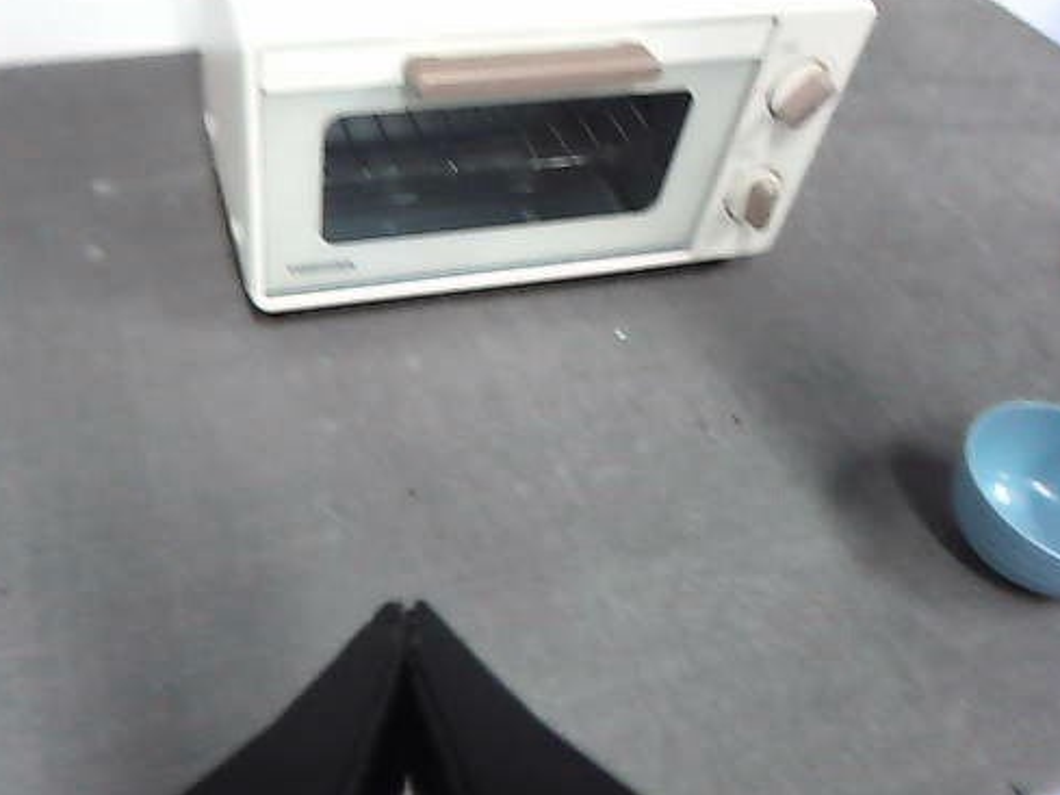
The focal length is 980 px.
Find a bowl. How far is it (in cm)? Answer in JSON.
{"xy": [1026, 492], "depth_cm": 57.3}
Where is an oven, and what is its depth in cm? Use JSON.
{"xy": [530, 111], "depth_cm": 56.1}
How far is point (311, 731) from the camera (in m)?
0.094
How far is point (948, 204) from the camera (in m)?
0.784
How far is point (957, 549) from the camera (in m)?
0.560
